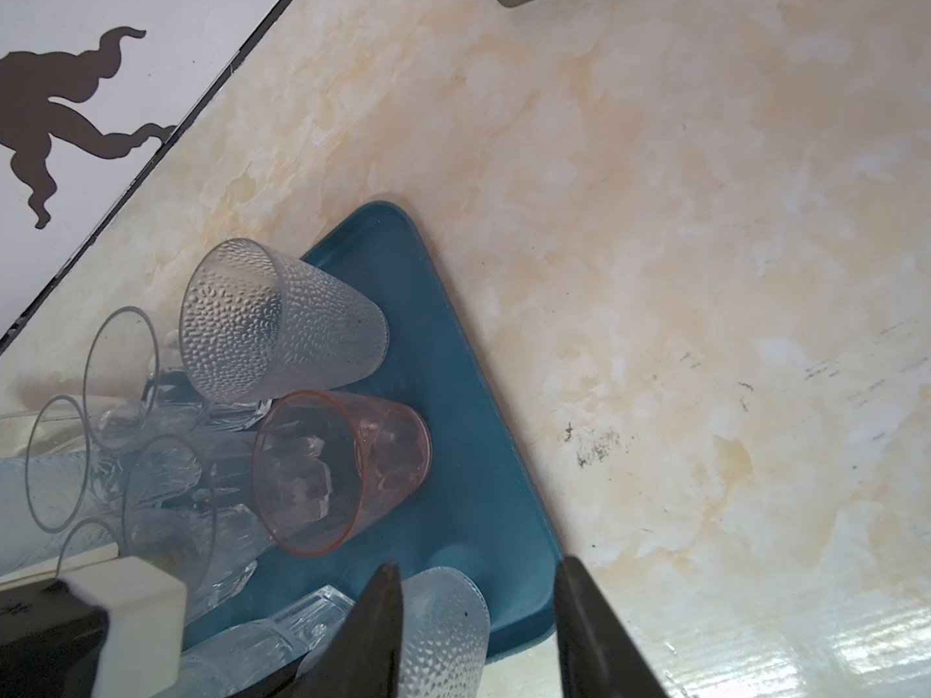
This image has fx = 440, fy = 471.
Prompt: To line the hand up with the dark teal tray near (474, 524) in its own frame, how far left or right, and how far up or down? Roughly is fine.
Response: Left: 4 mm / down: 122 mm.

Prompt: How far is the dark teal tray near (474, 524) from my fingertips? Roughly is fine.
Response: 175 mm.

